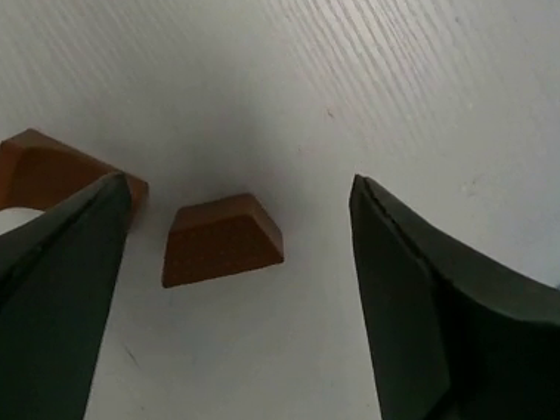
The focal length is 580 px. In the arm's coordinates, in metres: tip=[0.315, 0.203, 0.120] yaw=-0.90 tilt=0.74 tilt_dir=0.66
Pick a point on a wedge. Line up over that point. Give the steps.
Wedge: pixel (219, 238)
Going straight down, the gripper lands at: (248, 126)
Gap right in the image ≈ -0.011 m
Gap up in the image ≈ -0.041 m
Image right, in the arm's axes = (cos(yaw), sin(yaw)) = (cos(-0.90), sin(-0.90)) = (0.622, -0.783)
Image up, in the arm's axes = (-sin(yaw), cos(yaw)) = (0.783, 0.622)
Move = gap right × image right + gap up × image up = -0.011 × (0.622, -0.783) + (-0.041) × (0.783, 0.622) = (-0.039, -0.017) m
Target = tip + move = (0.315, 0.203) + (-0.039, -0.017) = (0.276, 0.186) m
Distance to move = √((-0.039)² + (-0.017)²) = 0.043 m
Lined up before moving (within 0.02 m)? 0.043 ≥ 0.02, so no
